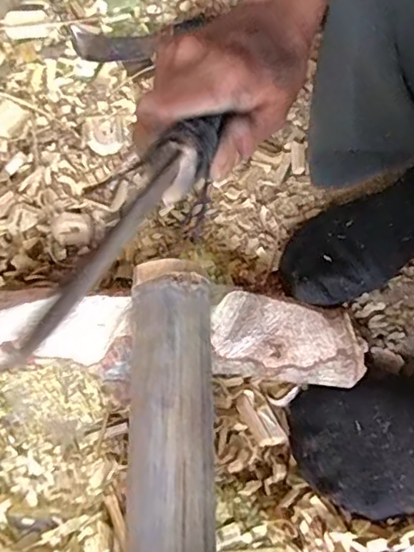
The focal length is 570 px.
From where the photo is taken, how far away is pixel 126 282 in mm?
579

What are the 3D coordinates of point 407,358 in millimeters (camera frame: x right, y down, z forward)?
(185, 74, 520)

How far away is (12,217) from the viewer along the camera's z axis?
60.2 centimetres

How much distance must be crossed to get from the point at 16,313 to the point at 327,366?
10.60 inches

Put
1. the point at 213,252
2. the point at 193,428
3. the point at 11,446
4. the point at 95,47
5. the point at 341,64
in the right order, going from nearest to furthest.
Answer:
1. the point at 341,64
2. the point at 193,428
3. the point at 11,446
4. the point at 213,252
5. the point at 95,47

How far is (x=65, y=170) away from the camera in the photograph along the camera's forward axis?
0.623 m

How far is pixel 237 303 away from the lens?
0.515 metres

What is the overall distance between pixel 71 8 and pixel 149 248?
34.8 cm

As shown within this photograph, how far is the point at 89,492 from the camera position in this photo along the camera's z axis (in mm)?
511

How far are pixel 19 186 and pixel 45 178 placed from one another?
2.7 cm

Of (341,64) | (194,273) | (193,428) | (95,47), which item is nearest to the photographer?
(341,64)

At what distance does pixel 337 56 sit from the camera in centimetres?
38.0

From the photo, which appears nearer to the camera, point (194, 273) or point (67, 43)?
point (194, 273)

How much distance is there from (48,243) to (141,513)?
0.288 m

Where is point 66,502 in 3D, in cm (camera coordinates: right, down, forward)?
(-11.8, 19.0, 51.0)

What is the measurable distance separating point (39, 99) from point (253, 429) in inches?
17.27

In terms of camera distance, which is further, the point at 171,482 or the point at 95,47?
the point at 95,47

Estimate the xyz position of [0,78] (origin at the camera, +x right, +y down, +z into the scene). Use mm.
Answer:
(-241, -233, 669)

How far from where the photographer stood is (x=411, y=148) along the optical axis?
0.437 meters

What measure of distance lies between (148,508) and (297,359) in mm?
164

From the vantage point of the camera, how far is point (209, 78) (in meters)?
0.299

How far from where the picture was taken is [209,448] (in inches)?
16.94
